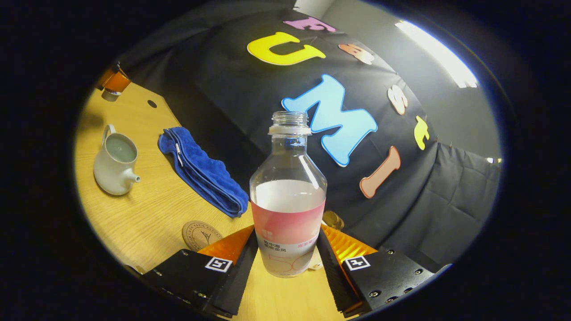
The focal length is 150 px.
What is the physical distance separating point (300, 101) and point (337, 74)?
28.7cm

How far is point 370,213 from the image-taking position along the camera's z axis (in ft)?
1.943

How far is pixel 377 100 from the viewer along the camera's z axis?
0.565m

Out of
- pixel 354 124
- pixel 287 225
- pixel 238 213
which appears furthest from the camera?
pixel 354 124

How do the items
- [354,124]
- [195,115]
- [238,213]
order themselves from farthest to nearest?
1. [354,124]
2. [195,115]
3. [238,213]

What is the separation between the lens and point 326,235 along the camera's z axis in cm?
10.9

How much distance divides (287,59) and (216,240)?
0.743m

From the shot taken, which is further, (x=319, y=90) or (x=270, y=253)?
(x=319, y=90)

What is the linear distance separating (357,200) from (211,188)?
1.901 feet

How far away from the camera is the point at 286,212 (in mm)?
83

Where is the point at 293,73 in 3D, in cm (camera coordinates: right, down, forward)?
(3.4, -43.4, 48.7)

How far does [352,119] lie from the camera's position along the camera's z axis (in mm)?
539

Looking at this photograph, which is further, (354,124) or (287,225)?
(354,124)

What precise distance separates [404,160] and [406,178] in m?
0.127

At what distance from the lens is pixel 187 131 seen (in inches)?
14.99

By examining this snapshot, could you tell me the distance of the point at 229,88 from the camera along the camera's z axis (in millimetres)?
466

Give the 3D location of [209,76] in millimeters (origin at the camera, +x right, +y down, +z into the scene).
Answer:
(-318, -417, 429)

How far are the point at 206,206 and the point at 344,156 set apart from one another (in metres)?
0.514

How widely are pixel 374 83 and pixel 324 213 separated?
803 mm

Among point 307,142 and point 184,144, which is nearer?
point 184,144

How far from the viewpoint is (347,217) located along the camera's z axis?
573mm

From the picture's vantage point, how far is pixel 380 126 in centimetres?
57.3

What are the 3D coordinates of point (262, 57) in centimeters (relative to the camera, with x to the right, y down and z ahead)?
(-10.2, -52.7, 44.6)
